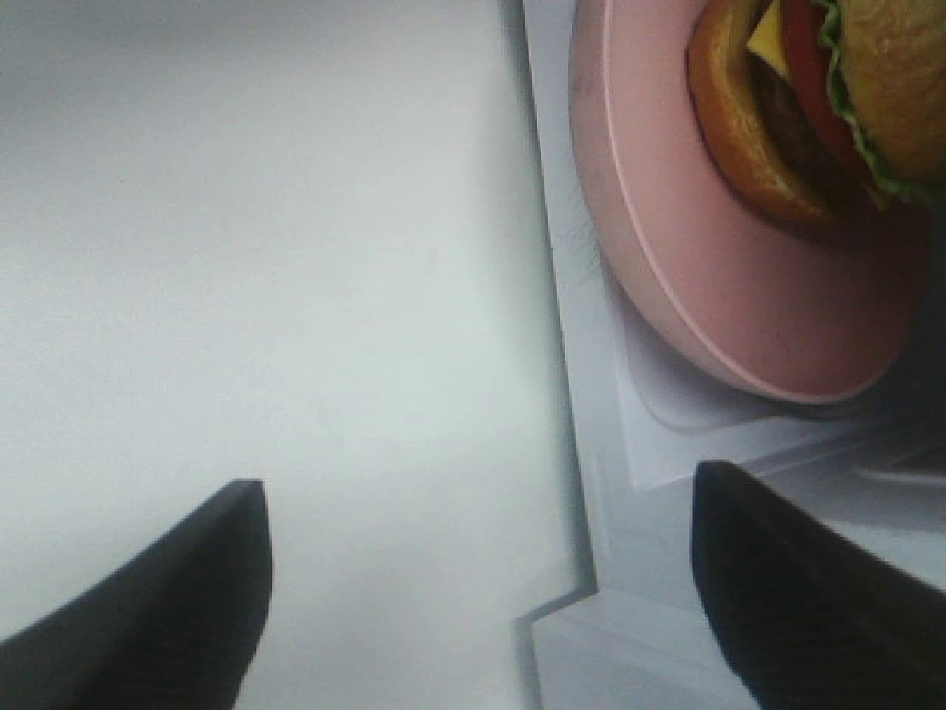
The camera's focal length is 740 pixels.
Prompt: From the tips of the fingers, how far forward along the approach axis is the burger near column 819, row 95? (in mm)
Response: 165 mm

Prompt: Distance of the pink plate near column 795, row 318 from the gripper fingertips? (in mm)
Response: 221 mm

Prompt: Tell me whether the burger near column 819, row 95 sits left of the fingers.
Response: nope

